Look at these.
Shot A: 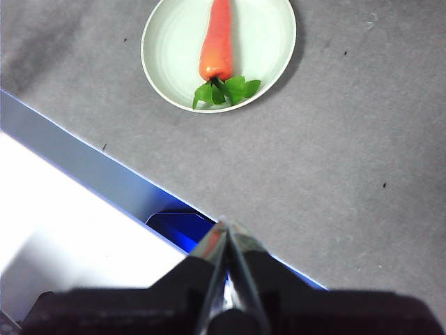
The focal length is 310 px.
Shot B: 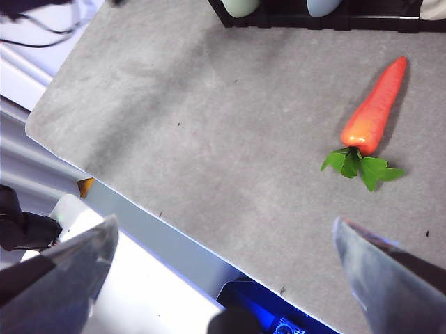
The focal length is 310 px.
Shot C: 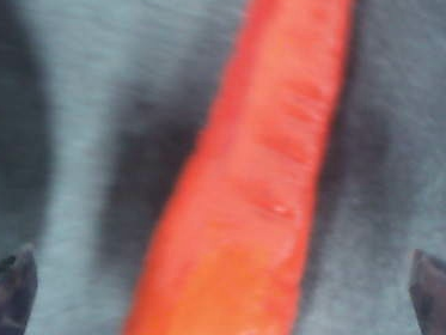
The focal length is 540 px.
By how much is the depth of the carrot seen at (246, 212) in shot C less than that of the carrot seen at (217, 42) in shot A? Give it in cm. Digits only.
25.4

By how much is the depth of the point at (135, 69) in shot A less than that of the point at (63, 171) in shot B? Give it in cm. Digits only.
153.4

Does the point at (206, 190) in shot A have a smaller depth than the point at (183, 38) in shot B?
yes

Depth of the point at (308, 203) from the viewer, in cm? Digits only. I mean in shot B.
38.8

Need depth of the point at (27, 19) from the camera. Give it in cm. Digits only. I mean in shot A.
49.5

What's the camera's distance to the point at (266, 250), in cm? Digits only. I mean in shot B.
39.0

